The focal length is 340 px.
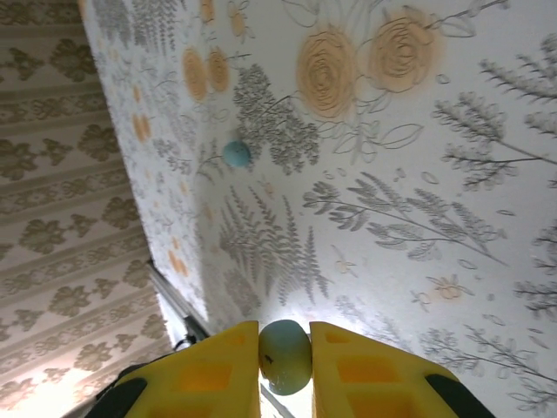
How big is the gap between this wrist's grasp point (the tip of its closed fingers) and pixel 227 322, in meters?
0.334

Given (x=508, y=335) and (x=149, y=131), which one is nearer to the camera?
(x=508, y=335)

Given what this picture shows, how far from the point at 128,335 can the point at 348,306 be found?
0.689 m

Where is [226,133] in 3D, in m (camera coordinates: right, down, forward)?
(-0.041, -0.057, 0.258)

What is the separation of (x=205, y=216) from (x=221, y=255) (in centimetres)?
4.3

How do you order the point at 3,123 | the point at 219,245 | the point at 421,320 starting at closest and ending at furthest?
the point at 421,320, the point at 219,245, the point at 3,123

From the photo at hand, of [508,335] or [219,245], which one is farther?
[219,245]

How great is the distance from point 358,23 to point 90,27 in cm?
49.5

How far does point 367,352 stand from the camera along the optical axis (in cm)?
7.2

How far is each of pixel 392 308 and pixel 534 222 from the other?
0.278 ft

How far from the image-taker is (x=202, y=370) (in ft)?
0.236

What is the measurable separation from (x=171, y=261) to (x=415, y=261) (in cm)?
46.0

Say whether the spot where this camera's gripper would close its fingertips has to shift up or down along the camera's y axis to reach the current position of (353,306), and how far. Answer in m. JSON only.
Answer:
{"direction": "down", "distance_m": 0.022}

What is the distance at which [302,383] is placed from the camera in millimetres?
85

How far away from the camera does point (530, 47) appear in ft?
0.315

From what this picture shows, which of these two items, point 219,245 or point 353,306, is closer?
point 353,306

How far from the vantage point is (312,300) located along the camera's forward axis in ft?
0.768

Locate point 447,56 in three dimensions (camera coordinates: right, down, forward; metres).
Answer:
(0.057, -0.052, 0.115)

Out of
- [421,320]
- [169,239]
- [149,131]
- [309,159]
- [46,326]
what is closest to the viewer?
[421,320]

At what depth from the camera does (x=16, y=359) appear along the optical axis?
0.621 m

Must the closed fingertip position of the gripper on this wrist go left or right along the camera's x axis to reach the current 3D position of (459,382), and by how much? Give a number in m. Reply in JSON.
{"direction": "right", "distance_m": 0.031}

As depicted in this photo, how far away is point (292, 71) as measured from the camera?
0.178 m

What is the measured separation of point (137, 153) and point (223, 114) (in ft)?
0.958

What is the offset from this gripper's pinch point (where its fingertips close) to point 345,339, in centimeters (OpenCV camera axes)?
(1.4, -0.5, -1.5)

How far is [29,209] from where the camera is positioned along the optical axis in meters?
0.585

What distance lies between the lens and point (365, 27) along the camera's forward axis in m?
0.136

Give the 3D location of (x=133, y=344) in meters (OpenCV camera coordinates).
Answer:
(-0.328, 0.301, 0.749)
